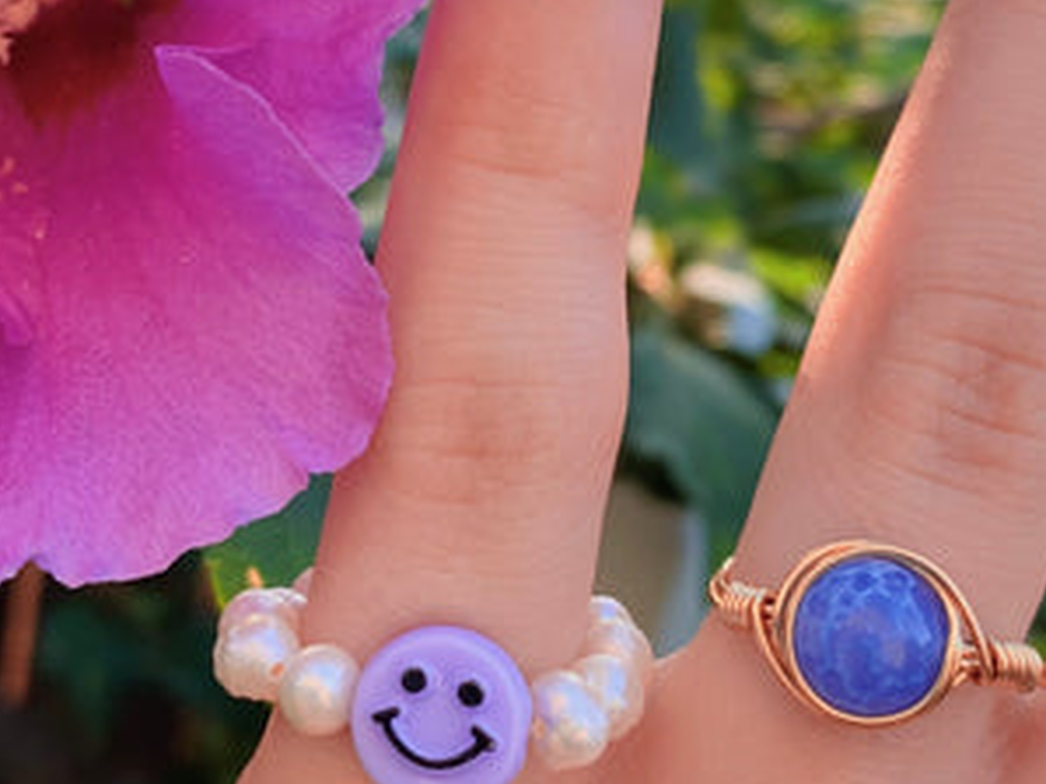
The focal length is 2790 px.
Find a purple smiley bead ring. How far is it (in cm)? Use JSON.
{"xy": [439, 694], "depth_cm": 15.3}
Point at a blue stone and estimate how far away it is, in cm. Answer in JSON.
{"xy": [869, 635], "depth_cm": 16.0}
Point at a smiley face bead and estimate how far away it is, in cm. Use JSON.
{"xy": [442, 719], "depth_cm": 15.3}
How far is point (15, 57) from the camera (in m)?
0.154
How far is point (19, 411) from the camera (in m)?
0.143
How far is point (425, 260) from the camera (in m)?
0.156
